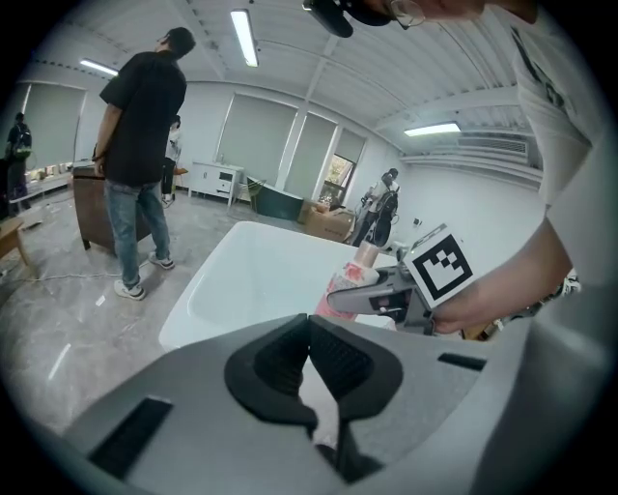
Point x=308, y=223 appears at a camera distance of 2.73m.
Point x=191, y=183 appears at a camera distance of 2.39m.
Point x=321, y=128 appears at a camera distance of 2.92m.
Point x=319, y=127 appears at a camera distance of 2.90m.
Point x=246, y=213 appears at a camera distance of 2.74m.
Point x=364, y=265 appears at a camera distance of 0.19m.
